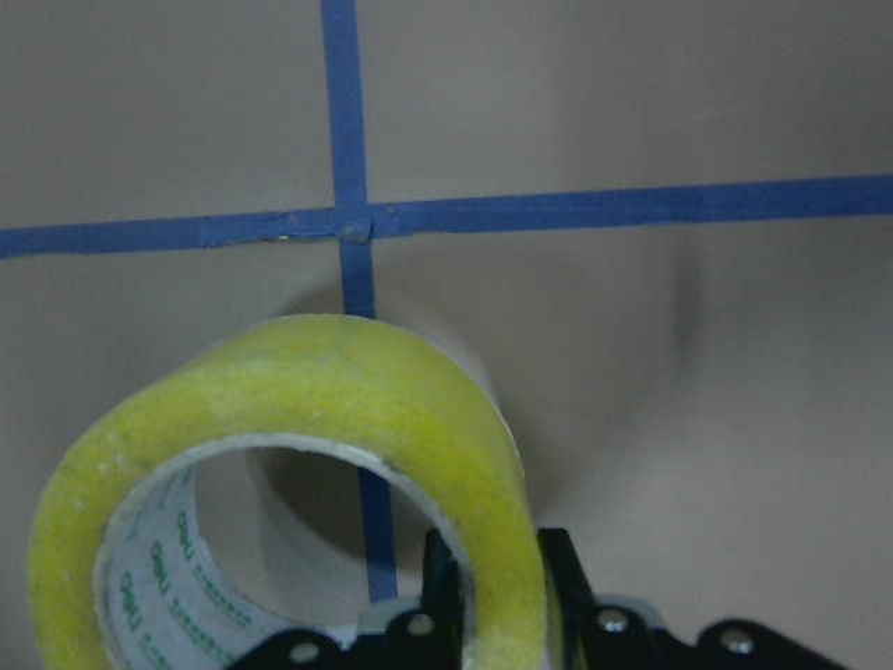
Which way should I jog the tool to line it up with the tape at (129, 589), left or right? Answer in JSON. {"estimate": "left"}
